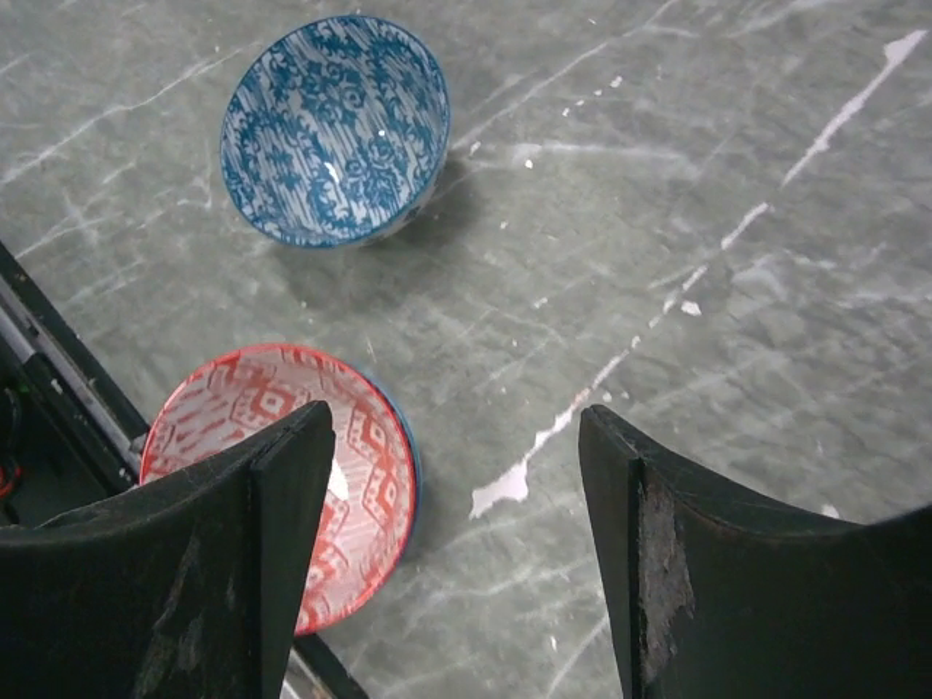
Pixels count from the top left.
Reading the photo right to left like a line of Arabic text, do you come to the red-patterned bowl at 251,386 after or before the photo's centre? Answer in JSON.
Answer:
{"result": "after"}
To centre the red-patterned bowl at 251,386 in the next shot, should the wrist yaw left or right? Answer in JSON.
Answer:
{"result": "left"}
